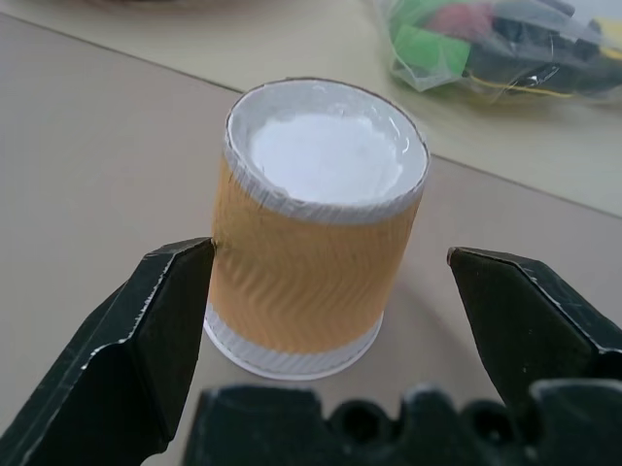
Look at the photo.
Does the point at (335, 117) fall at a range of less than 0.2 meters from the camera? yep
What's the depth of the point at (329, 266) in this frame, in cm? 10.2 centimeters
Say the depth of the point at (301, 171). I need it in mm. 93 millimeters
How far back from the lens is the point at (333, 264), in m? 0.102 meters
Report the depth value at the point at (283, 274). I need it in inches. 4.1 inches
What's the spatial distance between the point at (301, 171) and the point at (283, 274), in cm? 2.8 centimeters
